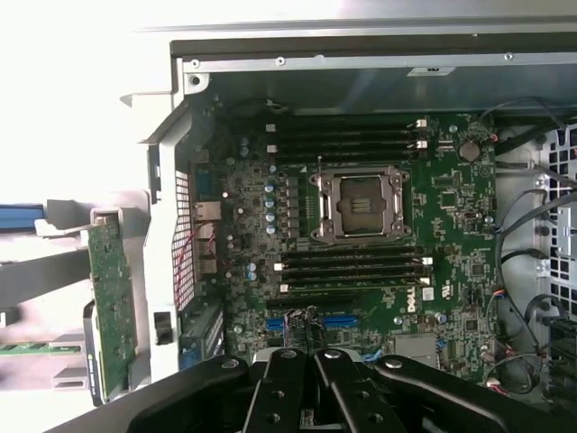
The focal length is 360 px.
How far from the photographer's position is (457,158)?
36.3cm

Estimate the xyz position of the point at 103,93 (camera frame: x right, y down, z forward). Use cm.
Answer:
(-19.3, -13.3, 36.7)

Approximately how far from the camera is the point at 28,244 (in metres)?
0.365

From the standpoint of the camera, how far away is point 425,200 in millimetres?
363

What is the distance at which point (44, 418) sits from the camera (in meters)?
0.379

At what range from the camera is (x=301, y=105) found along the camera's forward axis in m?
0.324

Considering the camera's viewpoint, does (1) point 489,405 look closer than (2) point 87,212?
Yes

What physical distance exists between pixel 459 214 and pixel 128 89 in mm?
321

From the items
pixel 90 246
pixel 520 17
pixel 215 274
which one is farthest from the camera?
pixel 215 274

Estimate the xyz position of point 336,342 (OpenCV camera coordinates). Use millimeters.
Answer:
(51, 125, 365)

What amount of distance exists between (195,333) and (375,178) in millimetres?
223

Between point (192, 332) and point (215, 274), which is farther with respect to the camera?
point (215, 274)

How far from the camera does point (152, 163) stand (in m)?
0.222

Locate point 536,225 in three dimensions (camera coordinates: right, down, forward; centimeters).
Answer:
(27.0, 0.5, 38.0)

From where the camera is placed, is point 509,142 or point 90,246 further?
point 509,142

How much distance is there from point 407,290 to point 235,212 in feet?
0.637

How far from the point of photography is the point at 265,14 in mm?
206

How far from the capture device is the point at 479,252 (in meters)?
0.368

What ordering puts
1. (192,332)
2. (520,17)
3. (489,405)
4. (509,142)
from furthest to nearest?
(509,142) → (192,332) → (520,17) → (489,405)

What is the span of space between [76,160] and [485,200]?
0.430 metres

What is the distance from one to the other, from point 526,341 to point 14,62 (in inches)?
23.85

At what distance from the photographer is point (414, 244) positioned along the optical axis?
0.364 meters

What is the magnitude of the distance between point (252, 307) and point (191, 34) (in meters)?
0.253
